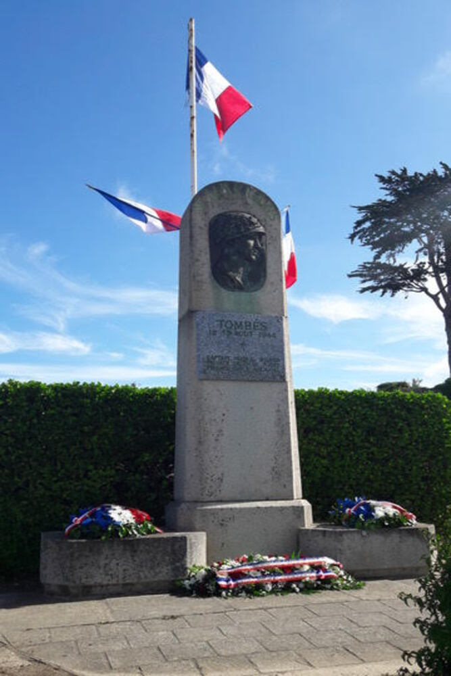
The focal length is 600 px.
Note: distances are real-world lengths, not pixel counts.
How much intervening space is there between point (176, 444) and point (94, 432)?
100cm

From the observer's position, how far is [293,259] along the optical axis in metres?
10.8

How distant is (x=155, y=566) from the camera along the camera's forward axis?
5.54m

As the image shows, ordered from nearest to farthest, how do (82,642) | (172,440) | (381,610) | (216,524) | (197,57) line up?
1. (82,642)
2. (381,610)
3. (216,524)
4. (172,440)
5. (197,57)

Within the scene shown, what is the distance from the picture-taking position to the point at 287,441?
6.78 metres

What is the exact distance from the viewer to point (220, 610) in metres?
4.73

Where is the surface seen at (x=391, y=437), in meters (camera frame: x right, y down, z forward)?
(2.30, 1.37, 8.23)

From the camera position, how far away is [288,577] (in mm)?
5445

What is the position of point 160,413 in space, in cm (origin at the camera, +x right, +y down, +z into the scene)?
(-82, 95, 748)

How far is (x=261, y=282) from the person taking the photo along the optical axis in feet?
23.9

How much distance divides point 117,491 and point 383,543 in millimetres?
3141

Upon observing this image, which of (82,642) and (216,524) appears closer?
(82,642)

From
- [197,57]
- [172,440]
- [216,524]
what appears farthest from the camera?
[197,57]

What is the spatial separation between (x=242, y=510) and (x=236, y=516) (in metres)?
0.09

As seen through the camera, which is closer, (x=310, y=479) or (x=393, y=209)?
(x=310, y=479)

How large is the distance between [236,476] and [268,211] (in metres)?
3.32

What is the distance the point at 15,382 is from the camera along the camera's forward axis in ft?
22.7

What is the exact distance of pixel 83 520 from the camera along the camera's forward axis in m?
5.74

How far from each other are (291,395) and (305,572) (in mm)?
2092

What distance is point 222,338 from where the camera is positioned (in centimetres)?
683

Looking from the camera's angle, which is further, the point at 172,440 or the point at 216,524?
the point at 172,440

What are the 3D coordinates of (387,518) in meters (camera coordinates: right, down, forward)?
(1.74, 1.94, 6.37)

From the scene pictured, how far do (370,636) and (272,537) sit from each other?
2.31 metres
